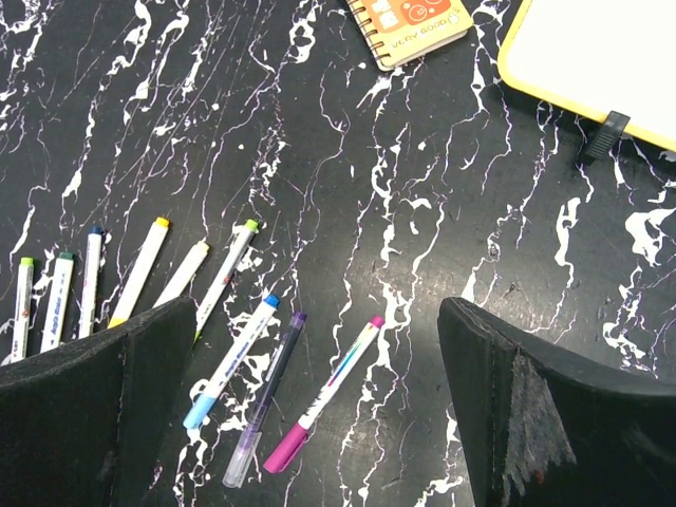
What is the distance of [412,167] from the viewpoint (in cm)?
33.2

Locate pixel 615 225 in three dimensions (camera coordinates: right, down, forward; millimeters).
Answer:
(200, -23, 298)

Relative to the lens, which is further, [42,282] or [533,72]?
[42,282]

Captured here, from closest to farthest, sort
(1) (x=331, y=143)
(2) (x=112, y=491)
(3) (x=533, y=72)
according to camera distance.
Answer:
1. (2) (x=112, y=491)
2. (3) (x=533, y=72)
3. (1) (x=331, y=143)

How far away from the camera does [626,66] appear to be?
0.268 meters

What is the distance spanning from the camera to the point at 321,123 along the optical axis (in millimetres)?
352

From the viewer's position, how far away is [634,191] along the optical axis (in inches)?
11.79

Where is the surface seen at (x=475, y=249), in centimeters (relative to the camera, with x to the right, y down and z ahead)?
(10.3, -0.6, 31.3)

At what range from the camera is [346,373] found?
308 mm

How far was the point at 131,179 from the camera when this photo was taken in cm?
37.8

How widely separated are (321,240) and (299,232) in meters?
0.020

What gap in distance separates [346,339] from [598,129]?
23.1 cm

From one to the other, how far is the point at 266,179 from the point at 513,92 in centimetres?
21.2

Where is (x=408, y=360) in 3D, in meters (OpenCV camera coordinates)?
(0.052, 0.077, 0.310)

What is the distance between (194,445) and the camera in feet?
1.078

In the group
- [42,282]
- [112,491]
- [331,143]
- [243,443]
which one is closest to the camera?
[112,491]

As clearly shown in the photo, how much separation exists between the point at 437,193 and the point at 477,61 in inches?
4.57

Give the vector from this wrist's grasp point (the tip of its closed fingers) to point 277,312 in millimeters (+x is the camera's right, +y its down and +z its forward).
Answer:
(-41, 27, 184)

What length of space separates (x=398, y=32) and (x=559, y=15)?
120mm

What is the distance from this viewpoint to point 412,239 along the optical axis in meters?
0.323

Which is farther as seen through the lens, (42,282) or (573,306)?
(42,282)

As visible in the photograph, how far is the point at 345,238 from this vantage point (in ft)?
1.092

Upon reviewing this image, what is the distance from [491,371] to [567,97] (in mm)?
263

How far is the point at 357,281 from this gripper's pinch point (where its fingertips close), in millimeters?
178

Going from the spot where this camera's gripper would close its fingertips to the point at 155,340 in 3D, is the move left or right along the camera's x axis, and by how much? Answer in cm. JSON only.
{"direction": "left", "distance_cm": 4.2}

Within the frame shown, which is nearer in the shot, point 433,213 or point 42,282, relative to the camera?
point 433,213

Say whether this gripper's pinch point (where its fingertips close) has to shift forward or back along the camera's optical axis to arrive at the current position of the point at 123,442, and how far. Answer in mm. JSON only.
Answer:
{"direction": "back", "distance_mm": 54}
